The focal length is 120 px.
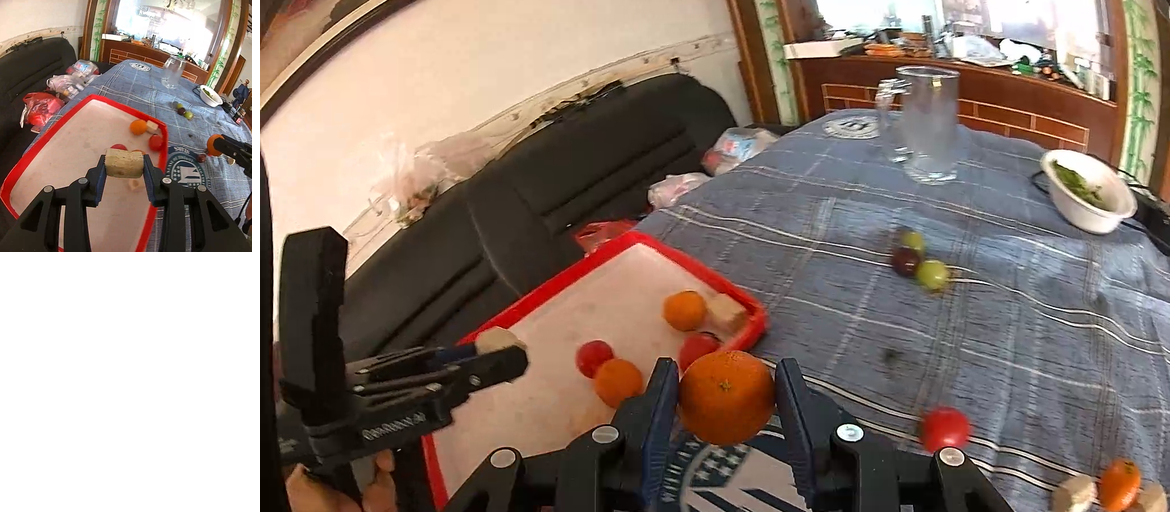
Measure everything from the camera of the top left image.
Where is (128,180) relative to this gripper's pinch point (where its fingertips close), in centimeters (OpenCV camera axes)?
(0.6, 5.3, 4.7)

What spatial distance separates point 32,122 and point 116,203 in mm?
679

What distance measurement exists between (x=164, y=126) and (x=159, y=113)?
85 mm

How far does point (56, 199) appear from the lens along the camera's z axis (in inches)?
2.33

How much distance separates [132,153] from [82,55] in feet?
5.234

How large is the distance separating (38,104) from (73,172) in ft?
1.839

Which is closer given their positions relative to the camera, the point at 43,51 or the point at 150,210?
the point at 150,210

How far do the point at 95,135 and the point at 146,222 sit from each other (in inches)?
7.01

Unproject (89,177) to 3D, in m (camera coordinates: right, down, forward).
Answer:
(-0.027, 0.039, 0.081)

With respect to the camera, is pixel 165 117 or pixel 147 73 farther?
pixel 147 73

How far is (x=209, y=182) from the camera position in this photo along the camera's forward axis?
0.203m

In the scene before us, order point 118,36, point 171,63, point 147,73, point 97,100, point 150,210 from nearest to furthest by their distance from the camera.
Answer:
point 150,210 < point 97,100 < point 171,63 < point 147,73 < point 118,36

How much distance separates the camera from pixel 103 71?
101.8cm

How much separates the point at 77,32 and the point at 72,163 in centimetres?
170.9

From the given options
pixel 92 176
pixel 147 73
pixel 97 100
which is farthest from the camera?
pixel 147 73

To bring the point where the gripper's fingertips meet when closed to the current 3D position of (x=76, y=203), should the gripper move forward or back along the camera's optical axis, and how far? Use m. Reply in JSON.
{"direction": "back", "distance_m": 0.077}

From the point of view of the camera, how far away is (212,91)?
20.26 inches

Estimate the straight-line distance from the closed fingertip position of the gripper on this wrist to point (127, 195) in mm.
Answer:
75

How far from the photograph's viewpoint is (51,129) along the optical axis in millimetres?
176

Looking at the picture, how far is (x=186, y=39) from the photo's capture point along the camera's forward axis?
937mm

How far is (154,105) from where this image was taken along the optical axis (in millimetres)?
365

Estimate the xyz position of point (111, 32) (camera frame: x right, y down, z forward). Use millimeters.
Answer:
(-159, -1062, 1030)

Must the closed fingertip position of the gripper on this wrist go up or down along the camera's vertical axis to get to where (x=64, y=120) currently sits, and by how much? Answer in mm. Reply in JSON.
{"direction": "up", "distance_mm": 46}

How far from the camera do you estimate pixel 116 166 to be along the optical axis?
101mm

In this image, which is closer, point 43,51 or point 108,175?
point 108,175

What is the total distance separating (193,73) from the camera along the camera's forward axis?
40.25 inches

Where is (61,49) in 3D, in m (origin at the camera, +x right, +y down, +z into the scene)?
(-0.598, -0.718, 0.819)
